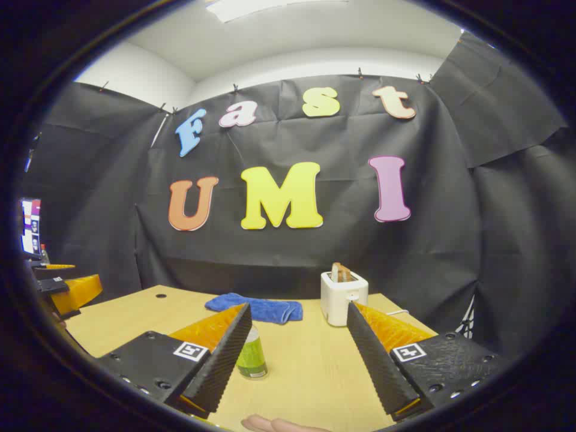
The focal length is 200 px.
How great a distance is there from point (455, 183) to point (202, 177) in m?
1.24

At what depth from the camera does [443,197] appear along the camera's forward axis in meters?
0.60

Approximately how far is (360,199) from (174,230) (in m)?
0.95

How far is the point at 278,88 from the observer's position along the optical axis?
0.97 metres

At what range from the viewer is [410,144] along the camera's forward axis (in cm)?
66.7

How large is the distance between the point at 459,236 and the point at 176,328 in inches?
43.80

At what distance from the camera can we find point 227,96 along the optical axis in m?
1.07

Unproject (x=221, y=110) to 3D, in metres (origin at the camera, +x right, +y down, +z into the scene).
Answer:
(-0.458, -0.802, 1.047)

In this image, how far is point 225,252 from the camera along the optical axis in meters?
0.84

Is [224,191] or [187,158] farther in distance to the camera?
[187,158]

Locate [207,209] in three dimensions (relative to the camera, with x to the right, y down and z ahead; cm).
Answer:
(-40.3, -4.1, 90.5)

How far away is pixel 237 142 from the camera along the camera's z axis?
94.2cm

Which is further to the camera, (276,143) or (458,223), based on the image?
(276,143)

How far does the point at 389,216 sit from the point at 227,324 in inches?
28.27

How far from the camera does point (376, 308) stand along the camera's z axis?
567mm

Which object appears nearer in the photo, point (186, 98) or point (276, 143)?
point (276, 143)

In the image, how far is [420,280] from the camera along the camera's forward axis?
0.61 metres

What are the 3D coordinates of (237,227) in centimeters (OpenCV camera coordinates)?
(-22.8, 5.9, 84.9)

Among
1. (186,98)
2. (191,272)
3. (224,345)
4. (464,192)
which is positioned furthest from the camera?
(186,98)

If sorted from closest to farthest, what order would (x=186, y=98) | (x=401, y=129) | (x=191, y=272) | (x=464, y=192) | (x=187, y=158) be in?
(x=464, y=192) → (x=401, y=129) → (x=191, y=272) → (x=187, y=158) → (x=186, y=98)

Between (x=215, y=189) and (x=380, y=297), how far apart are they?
0.96 m

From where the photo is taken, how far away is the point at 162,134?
1155 millimetres

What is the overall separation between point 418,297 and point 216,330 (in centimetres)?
83.7
